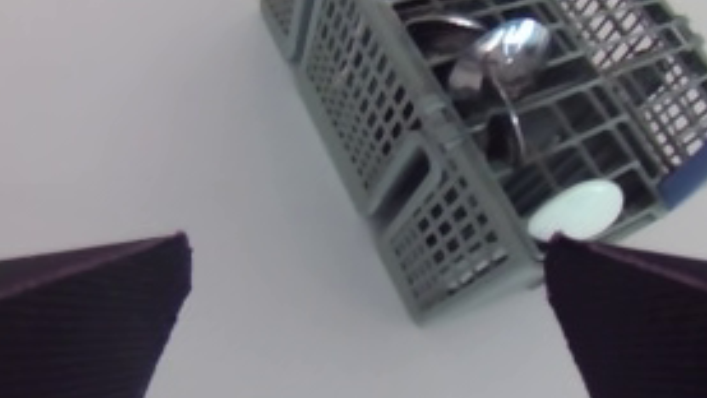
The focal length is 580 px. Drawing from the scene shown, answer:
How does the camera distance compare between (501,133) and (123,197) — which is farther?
(123,197)

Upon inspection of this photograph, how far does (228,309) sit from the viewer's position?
0.869 feet

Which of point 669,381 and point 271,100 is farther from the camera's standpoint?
point 271,100

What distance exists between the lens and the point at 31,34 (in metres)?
0.295

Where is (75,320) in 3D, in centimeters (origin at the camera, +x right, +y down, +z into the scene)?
(-3.5, 1.7, 6.8)

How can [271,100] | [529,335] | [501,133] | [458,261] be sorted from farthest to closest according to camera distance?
1. [271,100]
2. [529,335]
3. [458,261]
4. [501,133]

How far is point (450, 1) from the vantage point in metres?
0.210

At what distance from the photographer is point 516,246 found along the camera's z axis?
0.583ft

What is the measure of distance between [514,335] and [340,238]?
4.05 inches

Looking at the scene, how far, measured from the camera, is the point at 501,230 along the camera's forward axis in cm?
18.3

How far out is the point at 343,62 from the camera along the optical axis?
0.248 meters

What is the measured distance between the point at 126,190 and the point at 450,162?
6.54 inches

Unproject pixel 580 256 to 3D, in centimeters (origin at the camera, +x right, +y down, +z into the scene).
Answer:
(3.8, 1.1, 9.3)

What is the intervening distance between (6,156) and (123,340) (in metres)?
0.239

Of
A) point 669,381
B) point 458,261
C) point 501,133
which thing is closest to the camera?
point 669,381

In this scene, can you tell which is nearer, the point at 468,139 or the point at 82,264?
the point at 82,264

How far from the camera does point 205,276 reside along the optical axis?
26.9cm

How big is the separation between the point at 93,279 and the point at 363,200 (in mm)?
215

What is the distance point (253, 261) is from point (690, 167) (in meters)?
0.195

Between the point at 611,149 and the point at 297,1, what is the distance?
0.526ft

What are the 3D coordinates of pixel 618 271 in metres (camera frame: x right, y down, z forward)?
(0.039, 0.012, 0.081)

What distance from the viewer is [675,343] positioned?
0.065 m

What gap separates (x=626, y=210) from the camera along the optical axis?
186 millimetres
